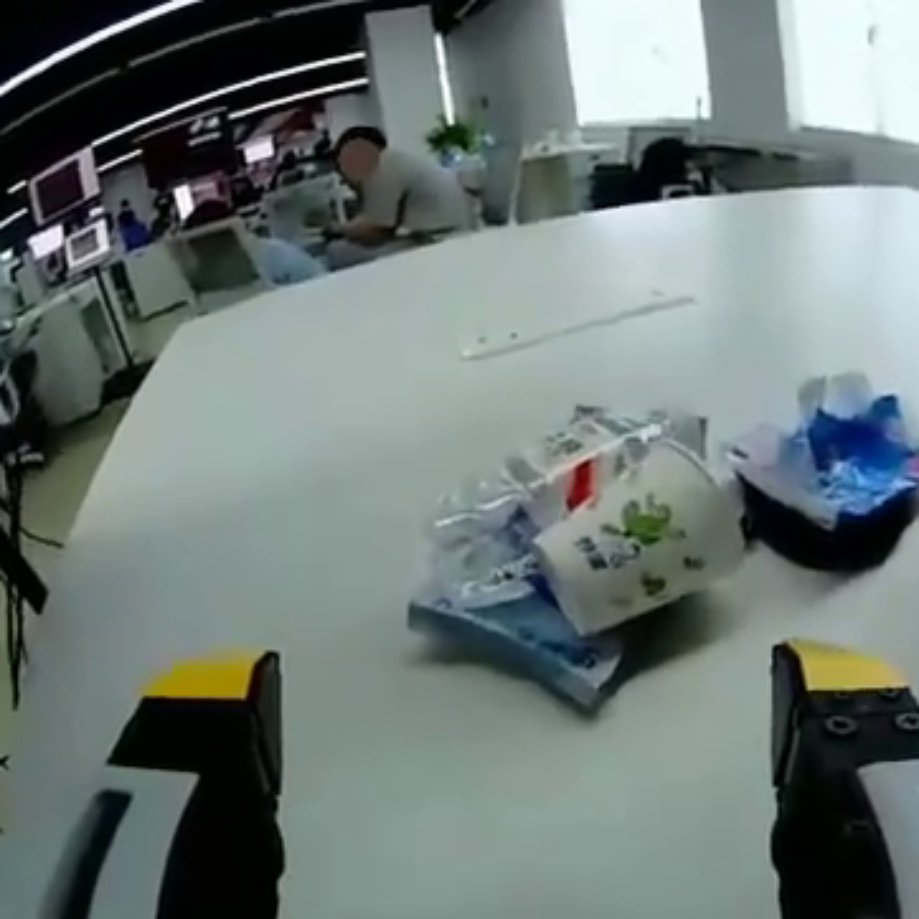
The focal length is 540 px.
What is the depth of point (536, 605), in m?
0.269
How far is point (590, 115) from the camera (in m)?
3.989
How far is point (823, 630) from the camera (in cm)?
22.7
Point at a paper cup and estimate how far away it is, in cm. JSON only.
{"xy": [656, 536], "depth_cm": 22.1}
